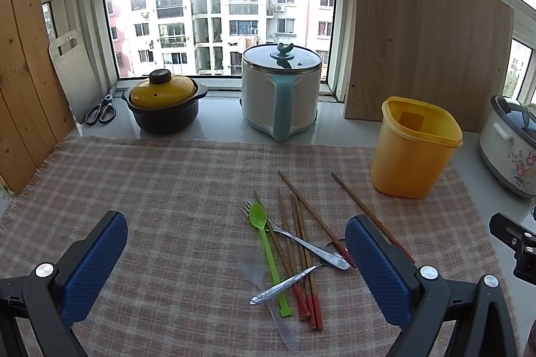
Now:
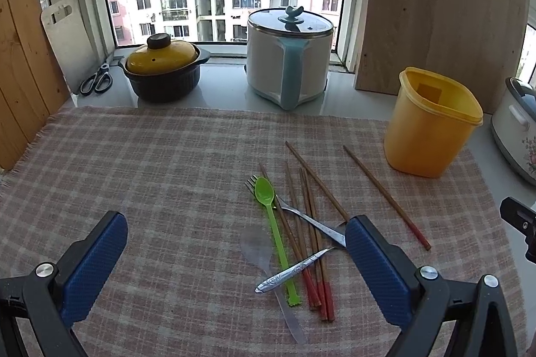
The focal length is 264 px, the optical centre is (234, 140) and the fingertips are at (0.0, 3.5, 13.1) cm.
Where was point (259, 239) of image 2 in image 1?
[254, 258]
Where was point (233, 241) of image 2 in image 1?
[230, 260]
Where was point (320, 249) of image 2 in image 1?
[309, 266]
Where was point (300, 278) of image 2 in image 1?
[290, 292]
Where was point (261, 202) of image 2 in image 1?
[255, 225]
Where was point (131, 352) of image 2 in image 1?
out of view
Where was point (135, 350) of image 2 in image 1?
out of view
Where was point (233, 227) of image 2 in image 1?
[230, 248]
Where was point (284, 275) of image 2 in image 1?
[276, 289]
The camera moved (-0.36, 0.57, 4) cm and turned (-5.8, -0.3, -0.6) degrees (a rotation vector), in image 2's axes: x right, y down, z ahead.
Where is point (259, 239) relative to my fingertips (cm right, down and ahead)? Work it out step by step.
Match in image 1: (254, 258)
Lens distortion: too large to triangulate
Depth ≈ 30.1 cm
Right of the camera ≈ 3.0 cm
Down from the camera ≈ 11.9 cm
From the fingertips = (right, down, depth) - fingertips = (3.0, 11.9, 30.1) - (0.0, 3.5, 13.1) = (3.0, 8.4, 17.0) cm
Between the fingers? no
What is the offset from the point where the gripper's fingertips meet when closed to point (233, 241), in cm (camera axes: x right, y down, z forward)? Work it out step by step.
Match in image 1: (230, 260)
Lens distortion: too large to triangulate
Depth ≈ 30.2 cm
Right of the camera ≈ 0.0 cm
Down from the camera ≈ 12.2 cm
From the fingertips = (right, down, depth) - fingertips = (0.0, 12.2, 30.2) - (0.0, 3.5, 13.1) = (0.0, 8.7, 17.1) cm
Between the fingers? no
